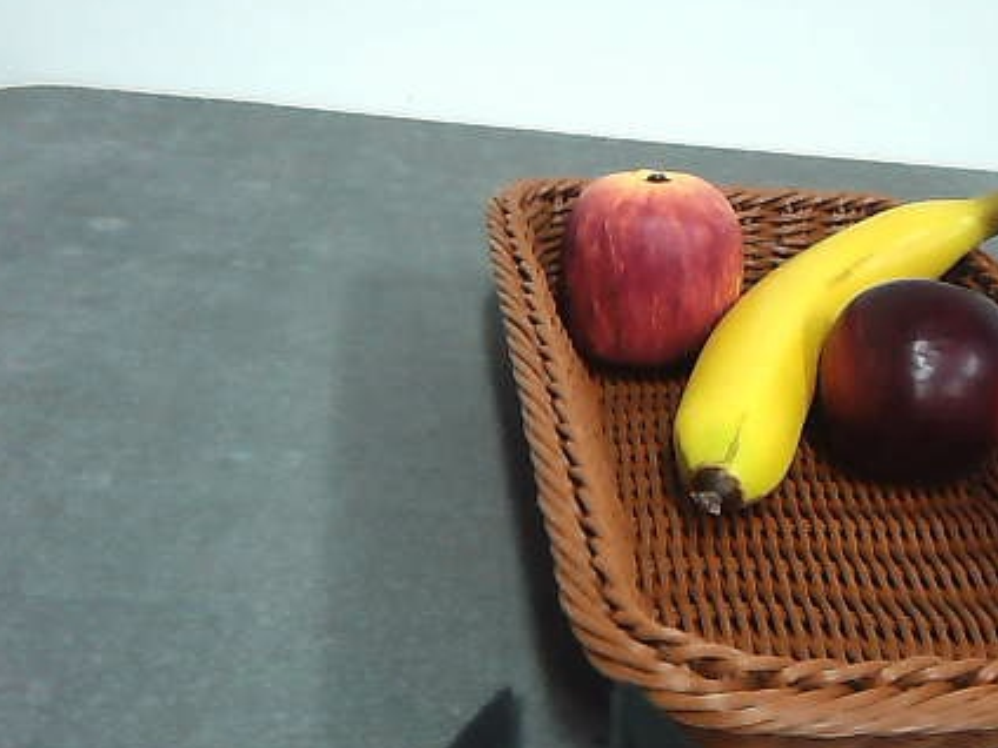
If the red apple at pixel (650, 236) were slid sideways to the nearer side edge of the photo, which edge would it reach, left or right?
right

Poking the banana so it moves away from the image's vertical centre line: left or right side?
left

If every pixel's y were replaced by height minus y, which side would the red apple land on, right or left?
right

